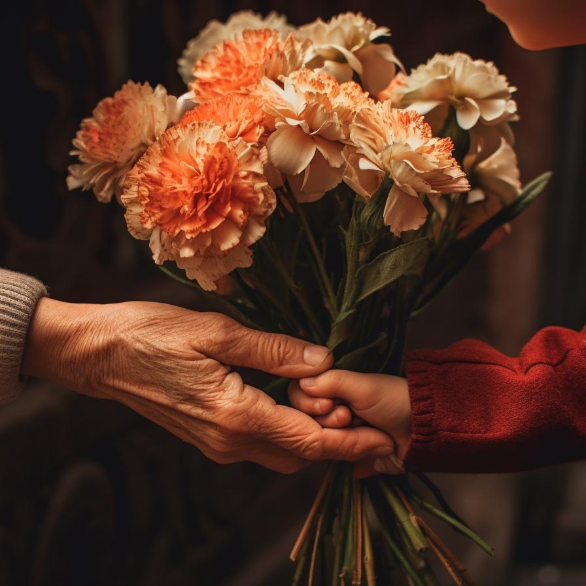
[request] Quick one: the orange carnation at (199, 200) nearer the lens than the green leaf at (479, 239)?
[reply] yes
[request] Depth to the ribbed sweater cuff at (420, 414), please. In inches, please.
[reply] 22.3 inches
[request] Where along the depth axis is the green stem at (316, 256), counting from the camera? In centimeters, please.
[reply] 56.5 centimeters
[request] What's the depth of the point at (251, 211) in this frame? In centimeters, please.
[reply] 51.4 centimeters
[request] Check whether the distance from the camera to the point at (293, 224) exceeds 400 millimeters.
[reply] yes
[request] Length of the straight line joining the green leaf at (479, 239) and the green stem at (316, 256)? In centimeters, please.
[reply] 10.4 centimeters
